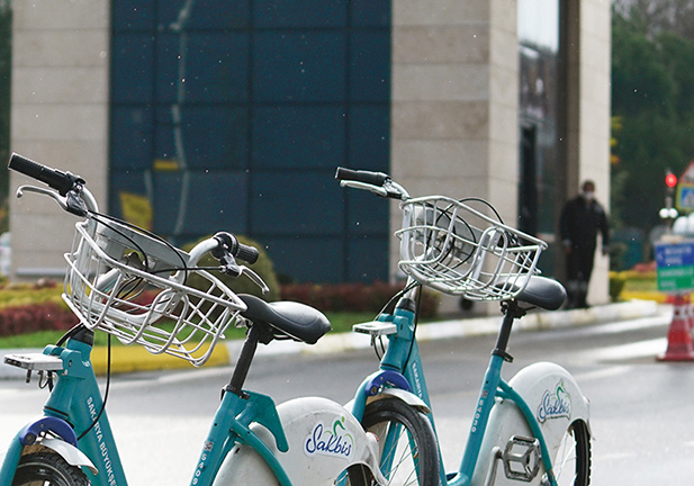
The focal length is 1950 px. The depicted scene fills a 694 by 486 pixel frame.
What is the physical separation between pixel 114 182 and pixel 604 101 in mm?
9507

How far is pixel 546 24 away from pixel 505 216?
14.2ft

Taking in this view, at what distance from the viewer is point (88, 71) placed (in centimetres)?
2536

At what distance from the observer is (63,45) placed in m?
25.4

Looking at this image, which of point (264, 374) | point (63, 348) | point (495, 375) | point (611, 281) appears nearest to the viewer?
point (63, 348)

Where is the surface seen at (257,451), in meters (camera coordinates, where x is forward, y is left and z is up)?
(5.18, 0.24, -0.55)

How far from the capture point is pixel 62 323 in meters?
20.7

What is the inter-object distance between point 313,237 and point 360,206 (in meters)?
0.74

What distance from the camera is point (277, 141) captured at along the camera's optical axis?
25.3m

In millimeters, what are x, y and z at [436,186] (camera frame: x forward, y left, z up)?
(24989, -1143, 727)

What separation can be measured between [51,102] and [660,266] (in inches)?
370

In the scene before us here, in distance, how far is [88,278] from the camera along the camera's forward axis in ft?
15.3

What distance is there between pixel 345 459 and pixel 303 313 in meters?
0.46

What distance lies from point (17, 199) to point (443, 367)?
34.7ft

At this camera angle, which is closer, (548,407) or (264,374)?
(548,407)

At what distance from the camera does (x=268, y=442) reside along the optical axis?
17.3 ft

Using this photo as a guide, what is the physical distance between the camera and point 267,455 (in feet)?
17.0

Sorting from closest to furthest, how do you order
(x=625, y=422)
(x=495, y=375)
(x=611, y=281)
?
(x=495, y=375) < (x=625, y=422) < (x=611, y=281)

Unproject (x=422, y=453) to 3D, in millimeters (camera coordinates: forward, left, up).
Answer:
(5907, -224, -632)

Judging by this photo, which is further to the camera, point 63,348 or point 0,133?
point 0,133

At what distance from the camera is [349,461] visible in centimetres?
547

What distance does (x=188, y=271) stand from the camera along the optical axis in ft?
15.5

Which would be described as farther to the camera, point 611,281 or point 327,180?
point 611,281
